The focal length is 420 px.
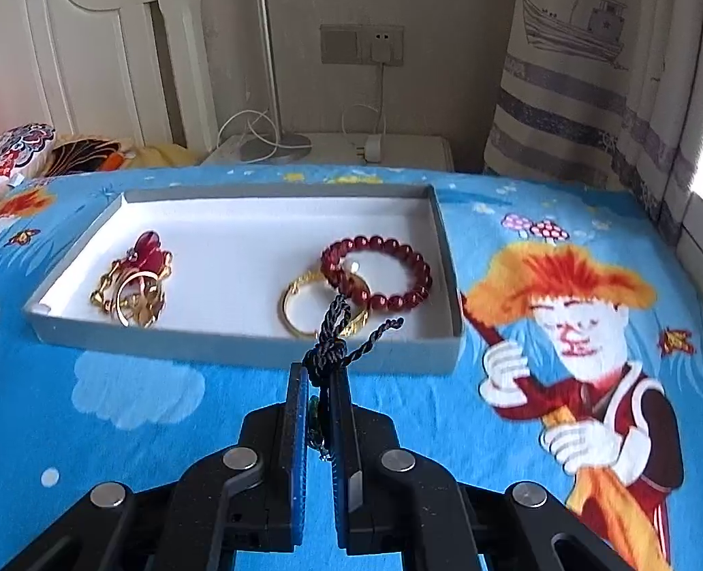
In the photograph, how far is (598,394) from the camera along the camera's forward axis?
21.7cm

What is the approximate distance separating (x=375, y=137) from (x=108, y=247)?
0.570 meters

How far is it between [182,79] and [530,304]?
85.0 cm

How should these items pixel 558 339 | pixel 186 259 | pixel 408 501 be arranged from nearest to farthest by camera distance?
pixel 408 501 → pixel 558 339 → pixel 186 259

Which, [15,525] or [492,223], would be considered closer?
[15,525]

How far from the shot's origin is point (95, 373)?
23.1 cm

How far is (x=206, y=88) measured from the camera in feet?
2.733

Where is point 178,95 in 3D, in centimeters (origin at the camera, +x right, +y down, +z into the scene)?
(-38.4, -42.8, 81.8)

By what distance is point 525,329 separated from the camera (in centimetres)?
25.8

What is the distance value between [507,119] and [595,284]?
38.8 centimetres

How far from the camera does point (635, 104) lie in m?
0.389

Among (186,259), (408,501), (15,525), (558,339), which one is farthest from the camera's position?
(186,259)

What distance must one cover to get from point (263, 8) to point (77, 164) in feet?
1.686

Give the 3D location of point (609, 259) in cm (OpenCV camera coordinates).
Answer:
(22.3, -2.1, 31.3)

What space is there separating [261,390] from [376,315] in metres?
0.085

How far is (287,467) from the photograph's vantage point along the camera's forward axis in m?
0.072

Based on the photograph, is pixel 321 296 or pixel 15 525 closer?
pixel 15 525

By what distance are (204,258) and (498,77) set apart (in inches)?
29.93

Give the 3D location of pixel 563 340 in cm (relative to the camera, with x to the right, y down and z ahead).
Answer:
(13.9, 3.6, 24.8)

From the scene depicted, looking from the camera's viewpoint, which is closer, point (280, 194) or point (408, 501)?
point (408, 501)

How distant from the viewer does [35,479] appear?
170 mm

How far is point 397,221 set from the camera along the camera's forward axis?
34.8cm

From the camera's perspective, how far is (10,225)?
1.204 feet
